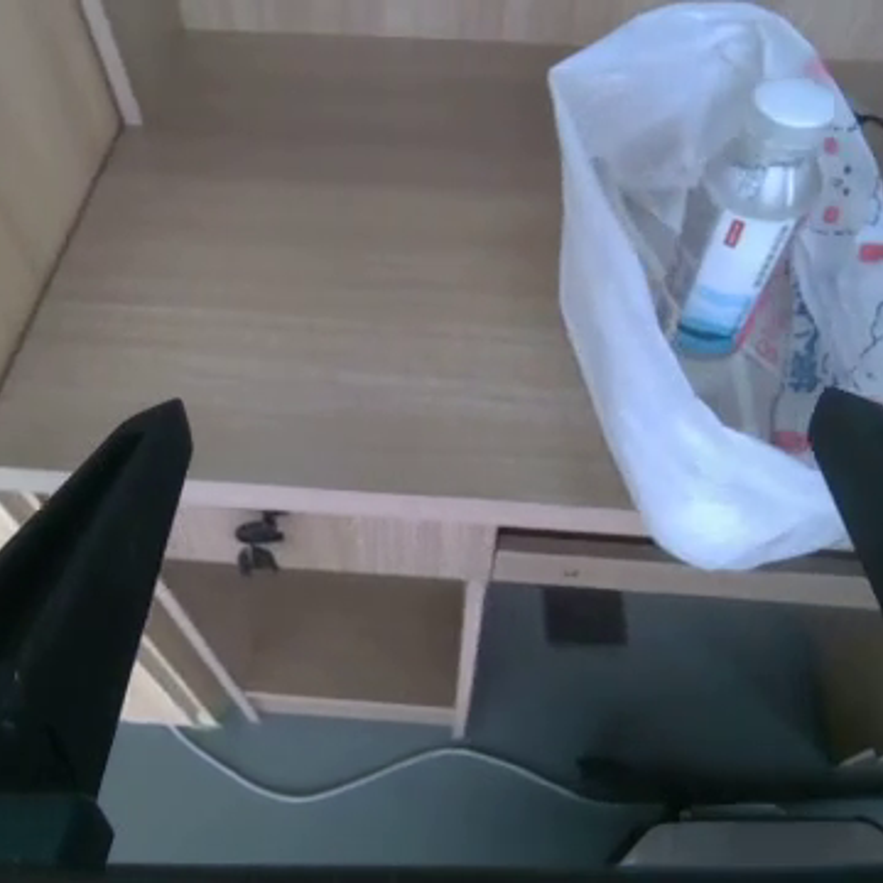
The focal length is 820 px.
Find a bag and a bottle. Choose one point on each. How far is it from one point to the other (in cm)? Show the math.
Bag: pixel (653, 87), depth ≈ 54.0 cm
Bottle: pixel (751, 199), depth ≈ 37.6 cm
Gap in the image plane ≈ 12.8 cm
Depth gap = 54.0 - 37.6 = 16.4 cm
Distance = sqrt(gap in the image plane^2 + depth gap^2) = sqrt(12.8^2 + 16.4^2) = 20.8 cm
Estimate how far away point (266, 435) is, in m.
0.49
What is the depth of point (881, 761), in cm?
95.5
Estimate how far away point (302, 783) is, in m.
1.04
